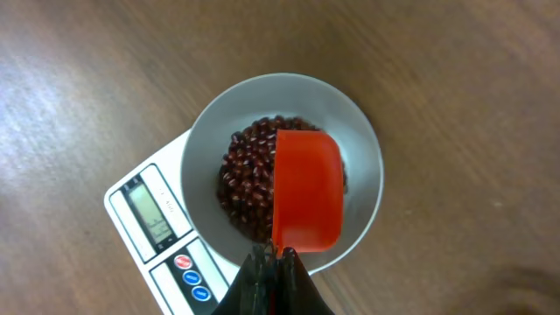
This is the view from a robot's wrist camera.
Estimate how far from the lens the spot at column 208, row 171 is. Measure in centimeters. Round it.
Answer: approximately 19 centimetres
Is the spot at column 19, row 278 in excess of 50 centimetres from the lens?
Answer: nope
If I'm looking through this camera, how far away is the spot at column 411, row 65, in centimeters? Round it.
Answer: approximately 26 centimetres
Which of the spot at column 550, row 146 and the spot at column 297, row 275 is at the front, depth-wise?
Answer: the spot at column 297, row 275
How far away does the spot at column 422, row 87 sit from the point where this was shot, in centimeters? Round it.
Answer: approximately 25 centimetres
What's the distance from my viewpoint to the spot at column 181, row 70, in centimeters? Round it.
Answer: approximately 28 centimetres
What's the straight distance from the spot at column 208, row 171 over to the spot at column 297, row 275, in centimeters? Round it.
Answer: approximately 13 centimetres
